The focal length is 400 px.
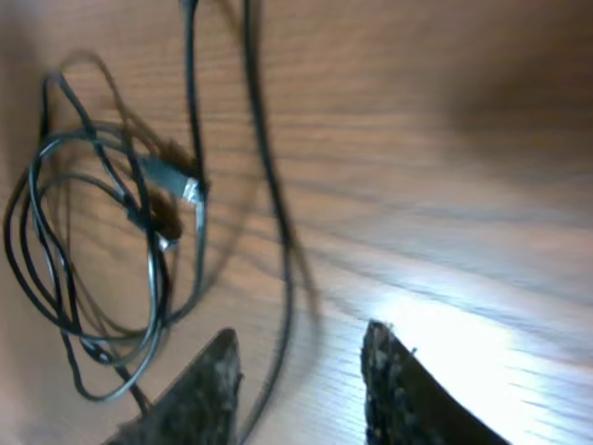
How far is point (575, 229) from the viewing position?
5.10 inches

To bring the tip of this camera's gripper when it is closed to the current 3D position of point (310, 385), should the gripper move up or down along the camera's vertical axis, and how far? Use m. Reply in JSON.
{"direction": "down", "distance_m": 0.046}

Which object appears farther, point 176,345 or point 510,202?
point 176,345

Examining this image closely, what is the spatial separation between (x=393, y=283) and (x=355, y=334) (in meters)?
0.031

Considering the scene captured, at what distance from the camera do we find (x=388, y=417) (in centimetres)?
7.6

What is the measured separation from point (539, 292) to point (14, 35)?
377 millimetres

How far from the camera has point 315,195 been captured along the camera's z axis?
180 mm

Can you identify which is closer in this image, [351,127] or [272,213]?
[351,127]

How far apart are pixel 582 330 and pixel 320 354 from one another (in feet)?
0.346

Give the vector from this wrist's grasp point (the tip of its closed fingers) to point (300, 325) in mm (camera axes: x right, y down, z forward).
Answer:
(3, 16, 100)

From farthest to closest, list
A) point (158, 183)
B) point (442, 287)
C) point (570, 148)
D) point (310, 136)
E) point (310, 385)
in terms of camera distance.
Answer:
1. point (158, 183)
2. point (310, 385)
3. point (310, 136)
4. point (442, 287)
5. point (570, 148)

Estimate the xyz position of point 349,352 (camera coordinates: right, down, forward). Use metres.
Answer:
(0.024, 0.059, 0.183)

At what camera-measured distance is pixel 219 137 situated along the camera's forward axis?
0.671 feet

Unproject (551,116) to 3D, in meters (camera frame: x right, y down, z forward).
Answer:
(0.082, -0.034, 0.128)

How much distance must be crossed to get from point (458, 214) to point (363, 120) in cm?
5.2

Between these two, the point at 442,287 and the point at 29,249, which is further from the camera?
the point at 29,249

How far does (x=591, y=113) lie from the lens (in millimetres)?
123

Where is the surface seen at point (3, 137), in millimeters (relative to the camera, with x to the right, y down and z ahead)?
(-248, -71, 333)

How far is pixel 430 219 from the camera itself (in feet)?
0.505

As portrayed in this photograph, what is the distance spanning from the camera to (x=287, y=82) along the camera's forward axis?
178mm

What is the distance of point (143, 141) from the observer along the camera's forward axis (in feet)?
0.774

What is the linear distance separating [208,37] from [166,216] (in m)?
0.102

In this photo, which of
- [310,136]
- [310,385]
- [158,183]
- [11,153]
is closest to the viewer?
[310,136]

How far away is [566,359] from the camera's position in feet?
0.448

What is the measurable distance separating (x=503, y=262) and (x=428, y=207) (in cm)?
3.3

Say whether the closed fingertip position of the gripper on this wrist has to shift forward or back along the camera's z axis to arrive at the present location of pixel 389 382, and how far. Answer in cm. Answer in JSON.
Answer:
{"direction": "back", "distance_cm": 2.4}

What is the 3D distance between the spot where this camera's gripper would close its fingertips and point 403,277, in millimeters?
82
